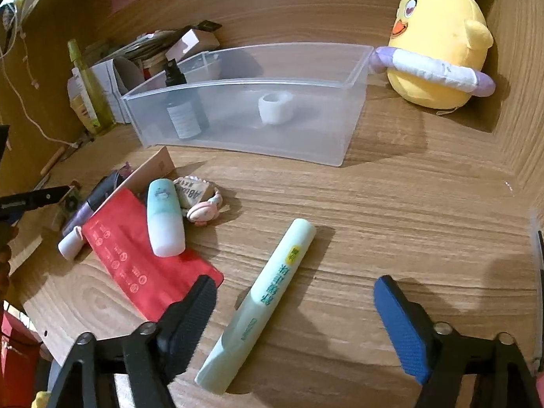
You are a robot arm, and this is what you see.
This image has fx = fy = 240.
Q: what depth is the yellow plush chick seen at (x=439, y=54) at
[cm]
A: approximately 16.7 centimeters
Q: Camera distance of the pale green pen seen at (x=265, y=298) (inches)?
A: approximately 4.4 inches
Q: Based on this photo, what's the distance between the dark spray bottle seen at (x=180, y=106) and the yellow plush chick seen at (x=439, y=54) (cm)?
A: approximately 25.9 centimeters
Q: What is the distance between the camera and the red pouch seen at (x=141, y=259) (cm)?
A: approximately 13.4 centimeters
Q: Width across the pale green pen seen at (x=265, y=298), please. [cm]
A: approximately 1.6 centimeters
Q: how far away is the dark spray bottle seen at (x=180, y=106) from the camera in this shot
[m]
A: approximately 0.193 meters
